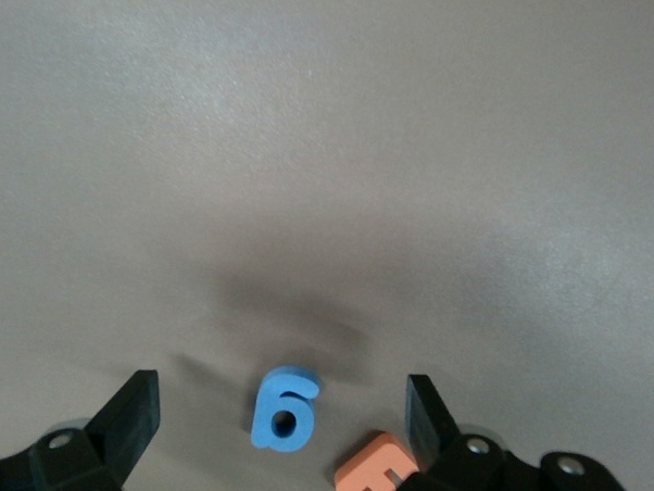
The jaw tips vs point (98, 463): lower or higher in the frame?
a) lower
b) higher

b

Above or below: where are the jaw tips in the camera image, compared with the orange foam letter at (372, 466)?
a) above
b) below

a

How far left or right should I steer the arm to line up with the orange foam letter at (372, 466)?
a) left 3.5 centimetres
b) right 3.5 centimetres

b

